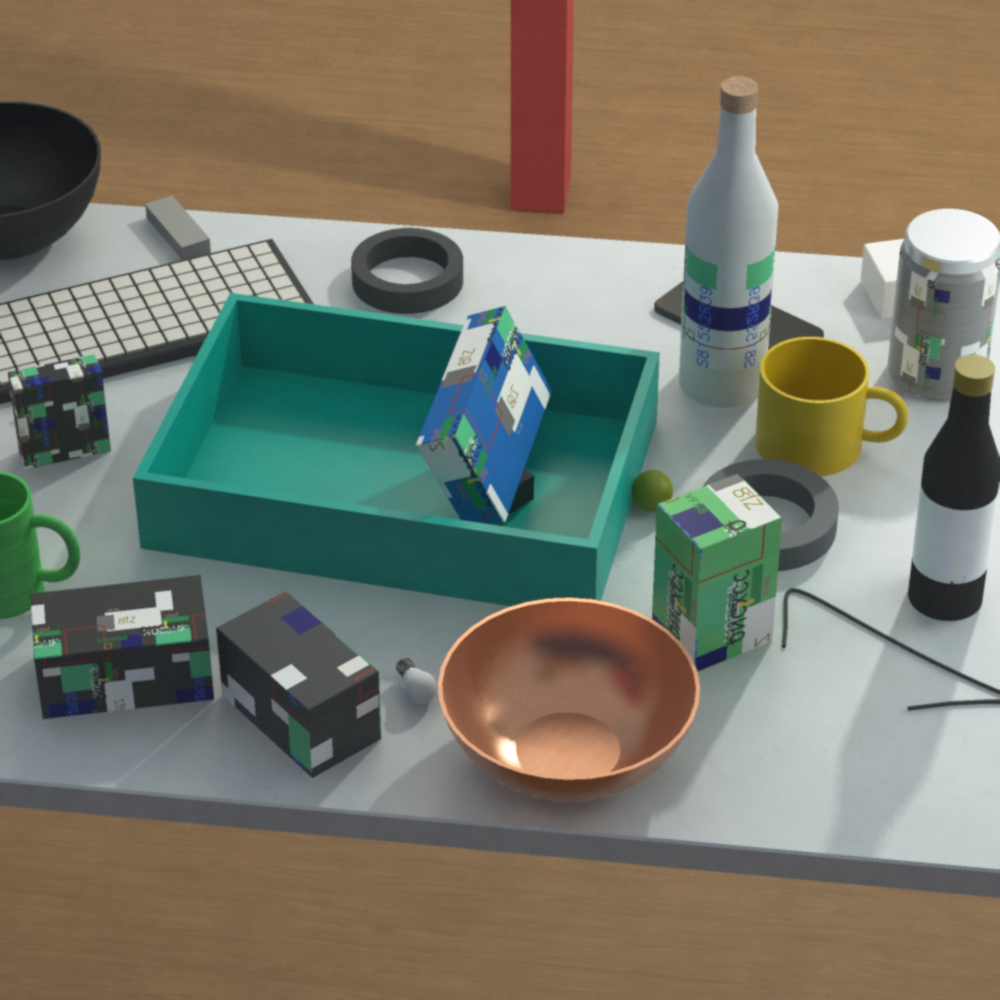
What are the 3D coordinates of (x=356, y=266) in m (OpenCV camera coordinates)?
(-0.131, -0.213, 2.598)

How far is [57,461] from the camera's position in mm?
2418

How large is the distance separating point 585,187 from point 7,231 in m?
1.48

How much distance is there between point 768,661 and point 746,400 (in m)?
0.33

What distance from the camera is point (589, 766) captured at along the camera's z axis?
213.6 cm

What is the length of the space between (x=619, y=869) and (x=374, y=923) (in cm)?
26.1

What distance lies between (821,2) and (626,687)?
2.34 m

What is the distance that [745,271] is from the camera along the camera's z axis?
2.38 metres

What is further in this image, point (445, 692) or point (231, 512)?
point (231, 512)

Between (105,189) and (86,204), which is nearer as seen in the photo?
(86,204)

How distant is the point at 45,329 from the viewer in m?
2.54

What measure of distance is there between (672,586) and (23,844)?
1.04 meters

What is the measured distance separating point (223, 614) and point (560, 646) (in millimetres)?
280

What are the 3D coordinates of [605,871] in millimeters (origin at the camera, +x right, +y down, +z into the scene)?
(109, 384, 2949)

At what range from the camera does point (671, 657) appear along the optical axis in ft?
7.06

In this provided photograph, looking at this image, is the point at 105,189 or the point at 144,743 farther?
the point at 105,189

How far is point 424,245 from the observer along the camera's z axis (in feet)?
8.65

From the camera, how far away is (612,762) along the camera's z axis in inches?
84.21

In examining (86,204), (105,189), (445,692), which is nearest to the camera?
(445,692)

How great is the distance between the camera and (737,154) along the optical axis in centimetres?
233.5

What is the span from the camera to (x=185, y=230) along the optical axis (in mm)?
2657

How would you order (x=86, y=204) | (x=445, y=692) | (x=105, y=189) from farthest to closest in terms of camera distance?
1. (x=105, y=189)
2. (x=86, y=204)
3. (x=445, y=692)

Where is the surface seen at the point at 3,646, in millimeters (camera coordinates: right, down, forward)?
(-391, 115, 2245)
